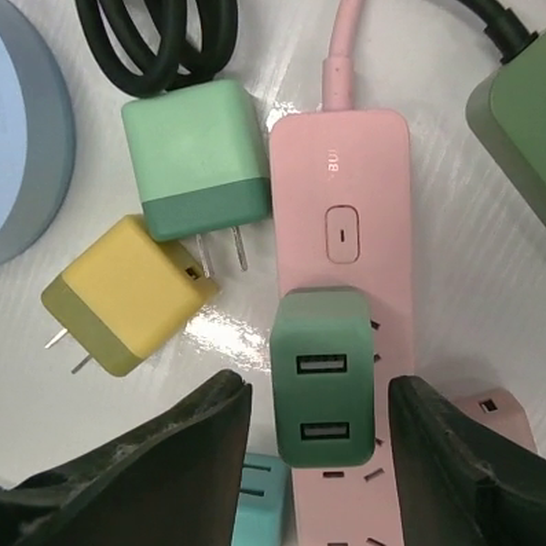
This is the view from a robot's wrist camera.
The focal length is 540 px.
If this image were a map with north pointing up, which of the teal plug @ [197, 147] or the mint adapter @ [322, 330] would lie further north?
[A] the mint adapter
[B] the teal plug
[B] the teal plug
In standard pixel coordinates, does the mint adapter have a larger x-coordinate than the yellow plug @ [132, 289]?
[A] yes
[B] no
[A] yes
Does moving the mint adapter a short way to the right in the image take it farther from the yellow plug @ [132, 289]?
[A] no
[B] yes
[B] yes
